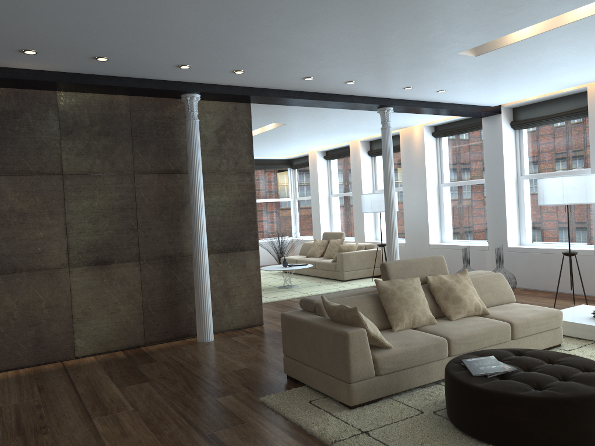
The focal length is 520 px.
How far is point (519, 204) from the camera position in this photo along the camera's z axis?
872 centimetres

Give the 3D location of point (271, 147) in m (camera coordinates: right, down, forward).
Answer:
(-0.61, -1.78, 12.16)

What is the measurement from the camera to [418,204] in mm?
10329

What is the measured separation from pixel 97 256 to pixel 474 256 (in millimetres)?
6410

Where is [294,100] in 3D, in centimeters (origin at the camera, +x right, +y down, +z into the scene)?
(-4, -158, 664)

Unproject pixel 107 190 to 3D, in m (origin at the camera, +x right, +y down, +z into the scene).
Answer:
(-2.13, -0.37, 5.78)

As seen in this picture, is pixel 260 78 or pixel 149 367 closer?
pixel 149 367

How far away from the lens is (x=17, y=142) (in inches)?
210

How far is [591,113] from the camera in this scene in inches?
286

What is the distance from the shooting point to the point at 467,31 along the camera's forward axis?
4.63 m

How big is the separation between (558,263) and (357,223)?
5001 millimetres

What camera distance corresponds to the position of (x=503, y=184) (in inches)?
338

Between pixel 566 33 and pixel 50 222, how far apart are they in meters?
5.50

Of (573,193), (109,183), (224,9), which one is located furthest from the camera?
(573,193)

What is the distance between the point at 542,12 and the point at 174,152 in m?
4.09

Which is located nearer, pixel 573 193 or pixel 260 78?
pixel 260 78

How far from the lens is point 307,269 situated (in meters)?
11.4

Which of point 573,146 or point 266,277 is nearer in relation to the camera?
point 573,146

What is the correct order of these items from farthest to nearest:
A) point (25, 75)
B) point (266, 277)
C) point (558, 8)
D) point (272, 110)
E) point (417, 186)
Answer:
point (266, 277) > point (417, 186) > point (272, 110) > point (25, 75) > point (558, 8)

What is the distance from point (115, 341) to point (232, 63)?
3311mm

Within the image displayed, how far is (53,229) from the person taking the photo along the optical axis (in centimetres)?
550

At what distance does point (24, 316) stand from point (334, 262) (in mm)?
6307

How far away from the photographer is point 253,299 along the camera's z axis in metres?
6.68
